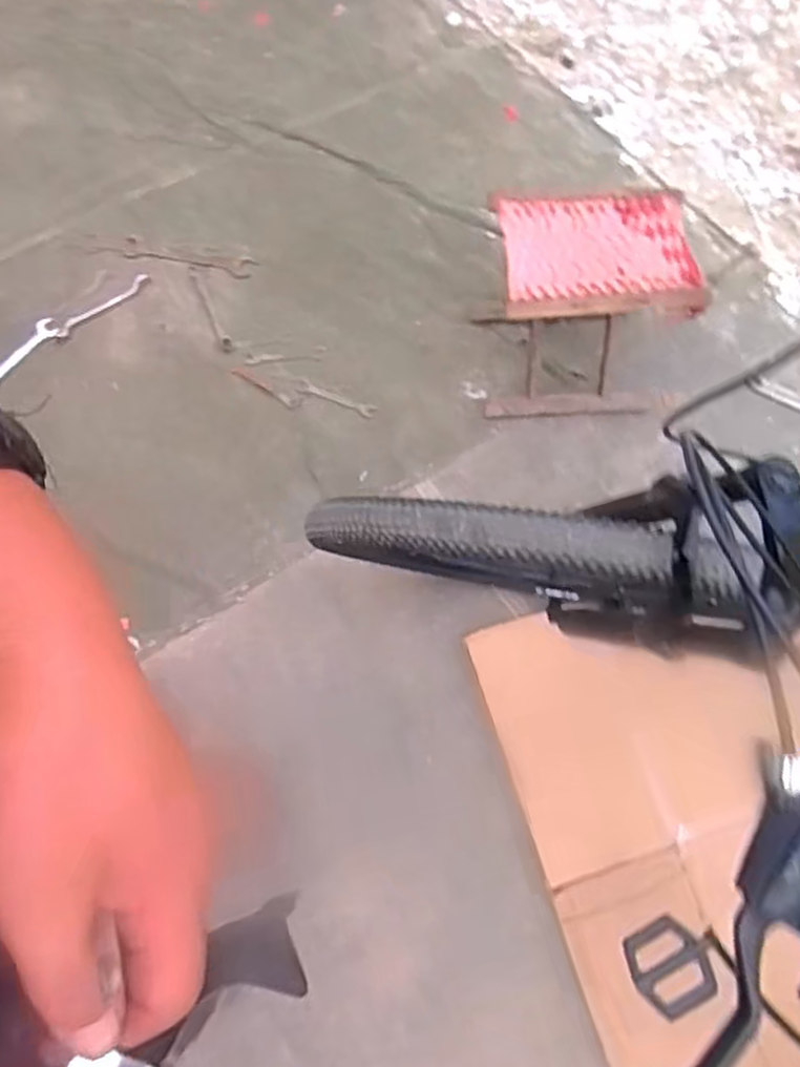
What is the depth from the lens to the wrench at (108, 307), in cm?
146.6
